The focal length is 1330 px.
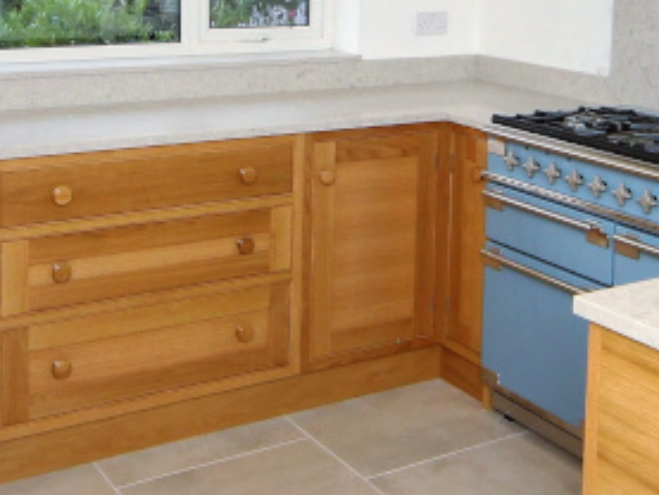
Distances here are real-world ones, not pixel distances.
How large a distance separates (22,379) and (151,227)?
1.71 ft

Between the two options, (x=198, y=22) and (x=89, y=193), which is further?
(x=198, y=22)

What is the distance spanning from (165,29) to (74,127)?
0.80 metres

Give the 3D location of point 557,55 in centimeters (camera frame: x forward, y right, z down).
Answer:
(426, 71, -59)

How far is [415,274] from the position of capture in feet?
13.5

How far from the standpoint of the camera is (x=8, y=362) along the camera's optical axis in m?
3.32

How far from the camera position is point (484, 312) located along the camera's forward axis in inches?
153

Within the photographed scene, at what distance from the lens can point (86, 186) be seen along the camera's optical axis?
3344 mm

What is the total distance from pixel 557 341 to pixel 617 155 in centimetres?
55

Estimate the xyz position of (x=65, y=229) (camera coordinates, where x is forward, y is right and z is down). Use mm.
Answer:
(3327, -667, -43)

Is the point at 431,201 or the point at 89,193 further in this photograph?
the point at 431,201

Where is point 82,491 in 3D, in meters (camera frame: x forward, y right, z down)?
(3.36, -0.64, 0.63)

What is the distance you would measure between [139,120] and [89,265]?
0.48 metres

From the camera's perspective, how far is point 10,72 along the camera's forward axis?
12.5ft

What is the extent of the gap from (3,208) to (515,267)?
1.39m

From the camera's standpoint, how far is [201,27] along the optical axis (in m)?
4.22

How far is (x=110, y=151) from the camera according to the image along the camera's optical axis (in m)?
3.36

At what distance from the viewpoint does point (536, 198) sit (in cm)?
360

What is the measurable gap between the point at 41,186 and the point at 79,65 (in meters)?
0.80

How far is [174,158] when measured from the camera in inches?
137
